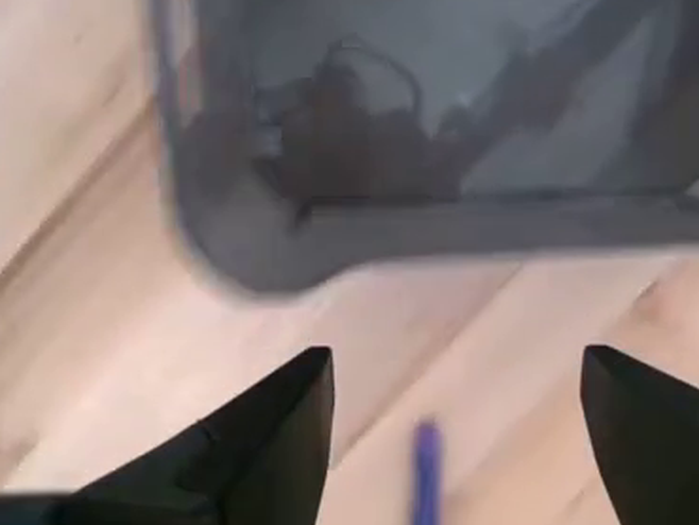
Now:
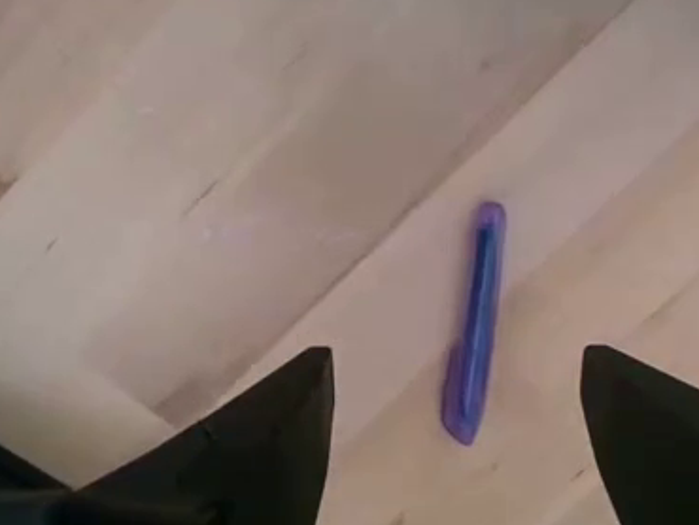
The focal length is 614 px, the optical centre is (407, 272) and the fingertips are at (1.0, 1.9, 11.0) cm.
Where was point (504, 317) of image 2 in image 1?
[447, 514]
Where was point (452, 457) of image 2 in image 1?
out of view
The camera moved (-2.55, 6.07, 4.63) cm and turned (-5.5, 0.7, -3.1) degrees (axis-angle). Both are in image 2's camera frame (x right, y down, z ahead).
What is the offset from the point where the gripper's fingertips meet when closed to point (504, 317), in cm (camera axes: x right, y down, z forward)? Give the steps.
In image 1: (447, 514)
Lens distortion: small
Corrected for the turn = (447, 514) rotated by (5.5, -0.7, 3.1) degrees = (427, 450)
Shift in y = 450 − 317 = 133 px
Pixels from centre = 450 − 272 = 178 px
Depth = (focal length × move down − pixels from centre × move ahead) ÷ shift = (614 × 6.07 − 178 × 4.63) ÷ 133 = (3726.98 − 824.14) ÷ 133 = 2902.84 ÷ 133 = 21.8 cm
Right of the camera = (x − centre x) × depth ÷ focal length = (504 − 407) × 21.8 ÷ 614 = 3.4 cm
Down from the camera = (y − centre y) × depth ÷ focal length = (317 − 272) × 21.8 ÷ 614 = 1.6 cm
From the fingertips = (right, down, depth) − fingertips = (3.4, 1.6, 21.8) − (1.0, 1.9, 11.0) = (2.4, -0.3, 10.8) cm
Would closing now pinch that exact spot? no
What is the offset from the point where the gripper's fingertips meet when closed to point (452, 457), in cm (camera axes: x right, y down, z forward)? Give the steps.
In image 1: out of view, so can't triangulate
Depth by eye ≈ 24.2 cm
Right of the camera = (x − centre x) × depth ÷ focal length = (452 − 407) × 24.2 ÷ 614 = 1.8 cm
Down from the camera = (y − centre y) × depth ÷ focal length = (457 − 272) × 24.2 ÷ 614 = 7.3 cm
From the fingertips = (right, down, depth) − fingertips = (1.8, 7.3, 24.2) − (1.0, 1.9, 11.0) = (0.8, 5.4, 13.2) cm
Would closing now pinch that exact spot? no
